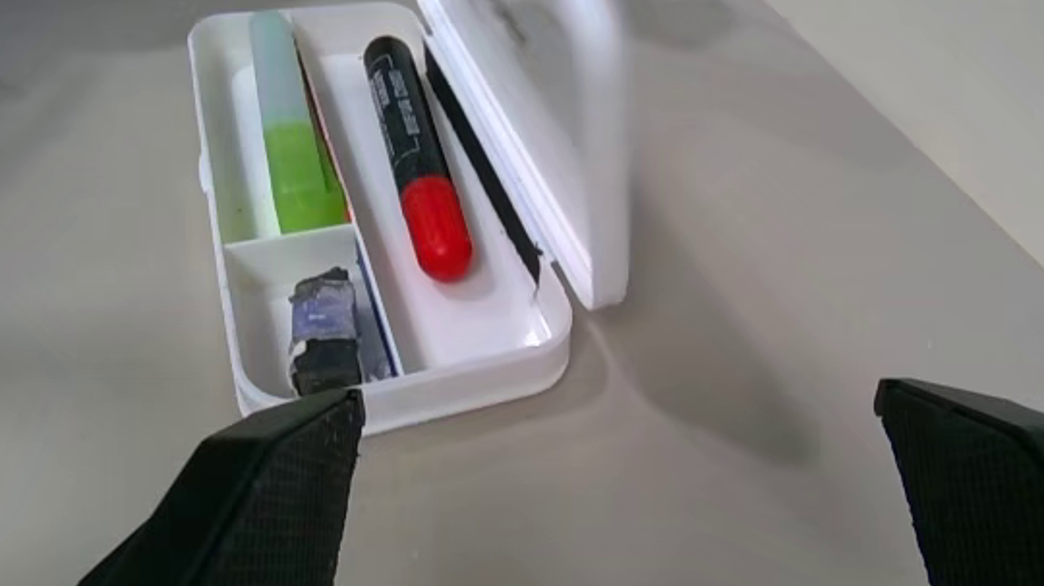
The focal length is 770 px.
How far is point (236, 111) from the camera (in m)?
0.280
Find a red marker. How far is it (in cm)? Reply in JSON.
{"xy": [412, 153], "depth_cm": 24.5}
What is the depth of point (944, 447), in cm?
8.6
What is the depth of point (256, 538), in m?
0.067
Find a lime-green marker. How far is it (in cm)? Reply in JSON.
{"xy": [287, 149], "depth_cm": 23.5}
